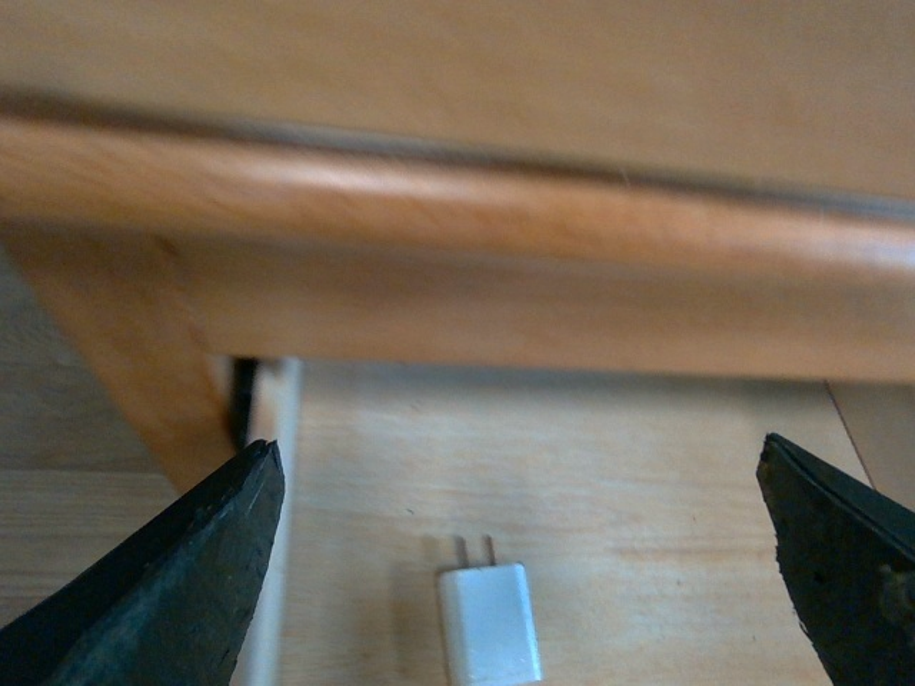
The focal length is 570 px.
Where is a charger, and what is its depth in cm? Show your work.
Location: (489, 623)
Edges: (443, 633), (533, 620)
Span in pixels = sqrt((533 - 443)**2 + (633 - 620)**2) = 91 px
Actual span ~ 4.1 cm
Distance from the camera = focal length * actual span / span in pixels = 570 * 4.1 / 91 = 25.7 cm
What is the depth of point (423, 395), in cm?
31.4
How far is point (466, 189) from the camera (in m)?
0.113
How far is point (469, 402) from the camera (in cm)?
31.9
